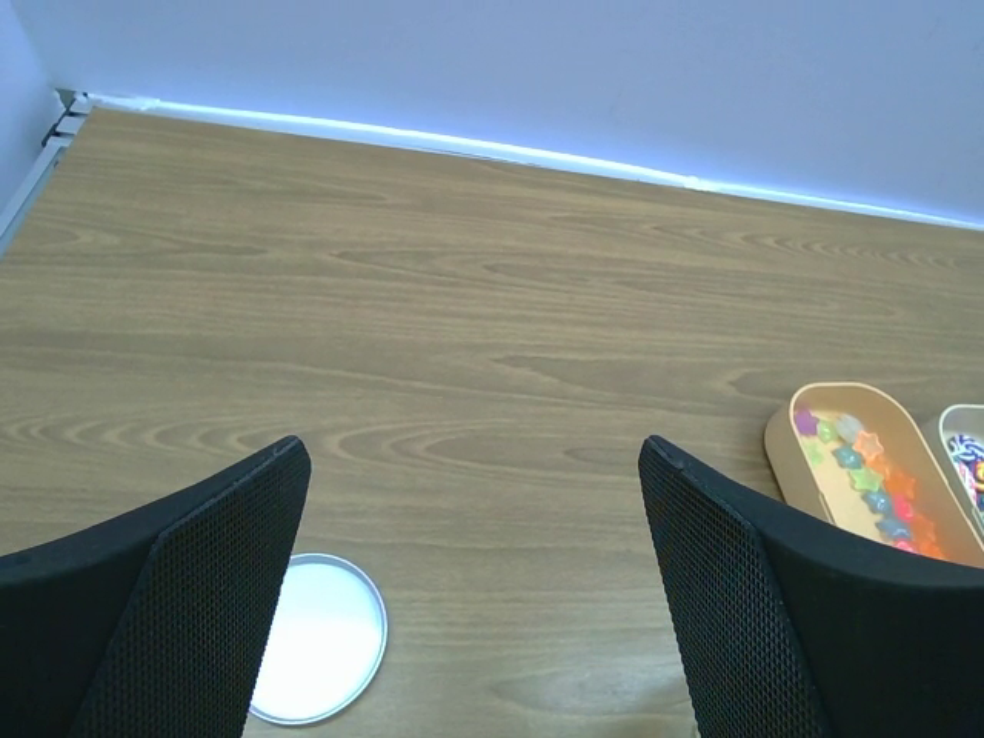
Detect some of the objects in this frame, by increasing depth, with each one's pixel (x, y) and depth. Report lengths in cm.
white round plate: [328, 637]; 32.7 cm
colorful translucent star: [924, 529]; 41.4 cm
colorful translucent star: [892, 528]; 41.9 cm
colorful translucent star: [903, 509]; 42.4 cm
beige oval container: [823, 489]; 42.9 cm
colorful translucent star: [877, 501]; 43.0 cm
colorful translucent star: [897, 483]; 43.4 cm
colorful translucent star: [864, 480]; 43.8 cm
colorful translucent star: [812, 451]; 44.2 cm
colorful translucent star: [846, 457]; 44.5 cm
colorful translucent star: [869, 446]; 44.7 cm
colorful translucent star: [806, 423]; 45.4 cm
colorful translucent star: [849, 428]; 45.5 cm

